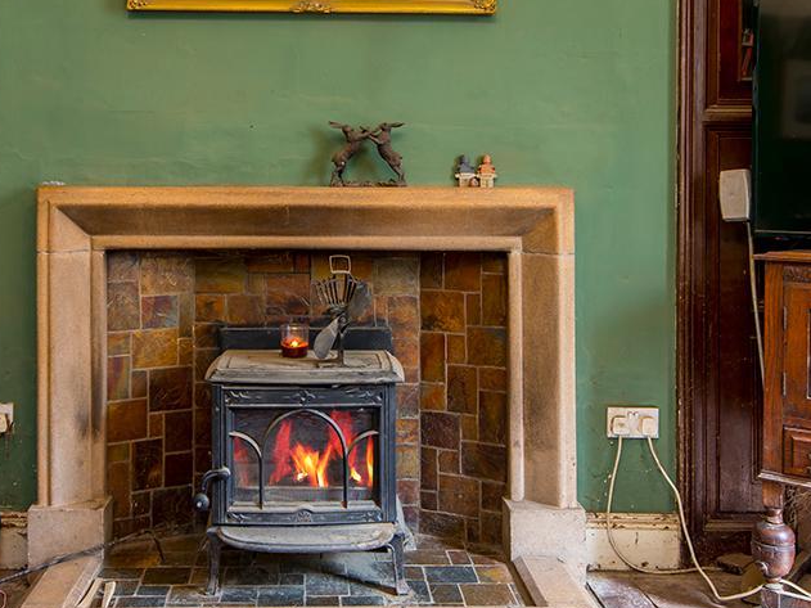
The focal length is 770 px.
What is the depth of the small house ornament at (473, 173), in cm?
236.9
